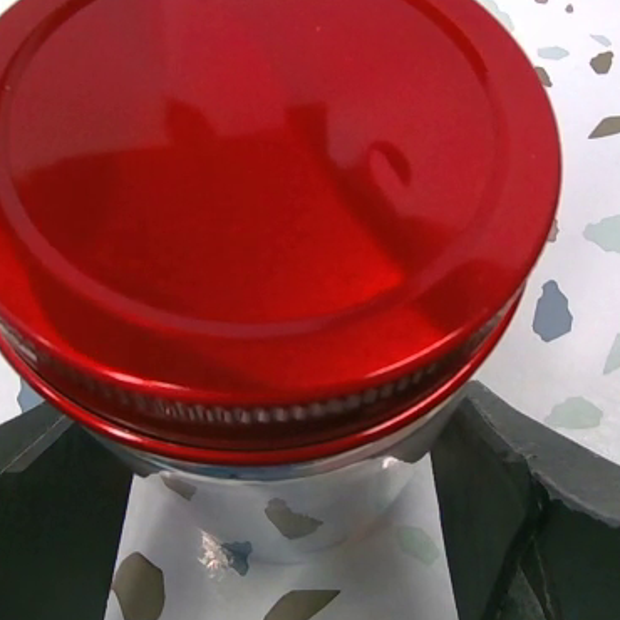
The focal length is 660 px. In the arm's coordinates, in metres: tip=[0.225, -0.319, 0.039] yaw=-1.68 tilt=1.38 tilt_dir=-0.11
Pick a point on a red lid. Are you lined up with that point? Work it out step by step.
Red lid: pixel (248, 160)
Going straight down, the gripper lands at: (284, 372)
Error right in the image ≈ 0.003 m
Error up in the image ≈ -0.015 m, after correcting for the viewing angle (in raw pixels, the point is above the landing spot)
Image right, in the arm's axes = (cos(yaw), sin(yaw)) = (cos(-1.68), sin(-1.68)) = (-0.109, -0.994)
Image up, in the arm's axes = (-sin(yaw), cos(yaw)) = (0.994, -0.109)
Move = error right × image right + error up × image up = 0.003 × (-0.109, -0.994) + (-0.015) × (0.994, -0.109) = (-0.015, -0.001) m
Target = tip + move = (0.225, -0.319) + (-0.015, -0.001) = (0.210, -0.320) m
Length of the move = √((-0.015)² + (-0.001)²) = 0.015 m
Lined up (within 0.02 m)? 0.015 < 0.02, so yes
